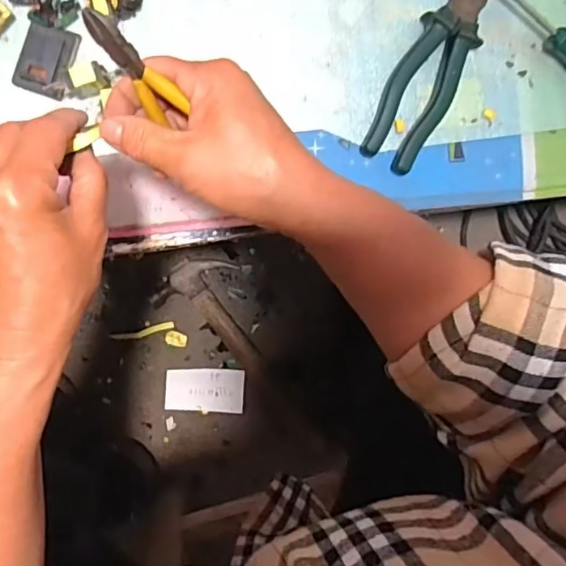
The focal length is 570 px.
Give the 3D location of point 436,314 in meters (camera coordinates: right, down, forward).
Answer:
(0.076, 0.014, 0.301)

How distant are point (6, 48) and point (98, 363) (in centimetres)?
45.9

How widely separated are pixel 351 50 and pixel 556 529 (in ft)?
1.19

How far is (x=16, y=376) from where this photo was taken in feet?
0.86

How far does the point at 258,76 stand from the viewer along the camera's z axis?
459 mm

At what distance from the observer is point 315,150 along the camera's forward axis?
0.48 metres

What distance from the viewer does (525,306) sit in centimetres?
29.2

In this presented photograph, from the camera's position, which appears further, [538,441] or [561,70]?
[561,70]

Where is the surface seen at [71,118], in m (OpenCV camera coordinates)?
(-0.111, -0.086, 0.278)

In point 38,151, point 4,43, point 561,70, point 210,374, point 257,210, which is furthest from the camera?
point 210,374

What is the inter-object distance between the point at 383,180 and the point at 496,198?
0.11 meters

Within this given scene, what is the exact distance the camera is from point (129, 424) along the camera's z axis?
0.79m

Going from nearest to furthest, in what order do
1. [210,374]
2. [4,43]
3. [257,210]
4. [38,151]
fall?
[38,151]
[257,210]
[4,43]
[210,374]

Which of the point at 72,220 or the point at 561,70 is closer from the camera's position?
the point at 72,220

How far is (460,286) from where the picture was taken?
298 millimetres

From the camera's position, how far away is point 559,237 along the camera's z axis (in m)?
0.82

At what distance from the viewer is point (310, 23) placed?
46.0 cm

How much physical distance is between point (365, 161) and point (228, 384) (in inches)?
16.68

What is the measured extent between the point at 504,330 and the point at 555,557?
0.09m

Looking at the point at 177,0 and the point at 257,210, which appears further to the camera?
the point at 177,0

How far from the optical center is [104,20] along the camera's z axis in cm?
25.1

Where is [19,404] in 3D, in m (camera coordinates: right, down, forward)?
(-0.124, 0.056, 0.265)

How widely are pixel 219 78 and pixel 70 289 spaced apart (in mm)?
126
